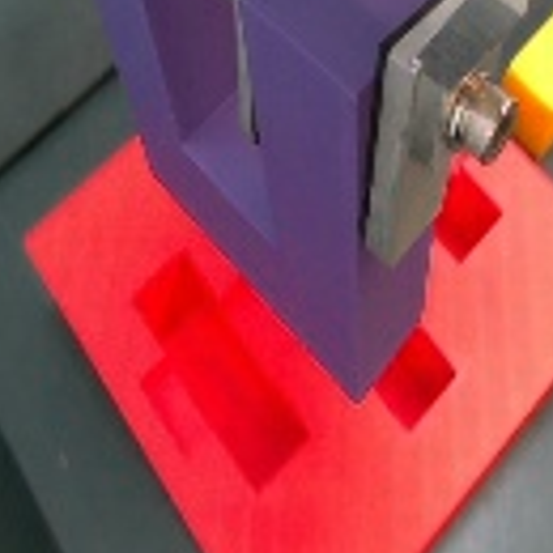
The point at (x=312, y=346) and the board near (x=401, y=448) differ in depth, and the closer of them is the point at (x=312, y=346).
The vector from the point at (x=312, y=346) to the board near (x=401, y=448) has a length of 12 cm.
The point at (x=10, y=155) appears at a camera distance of 45 cm.
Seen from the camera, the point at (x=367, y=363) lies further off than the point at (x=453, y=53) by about 8 cm.
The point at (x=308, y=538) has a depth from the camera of 30 cm.
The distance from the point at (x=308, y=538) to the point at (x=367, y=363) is 13 cm.
